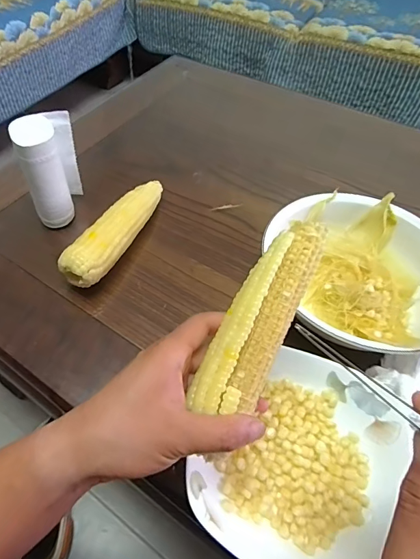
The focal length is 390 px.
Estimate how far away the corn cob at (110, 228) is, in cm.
52.2
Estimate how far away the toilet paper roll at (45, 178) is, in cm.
51.9
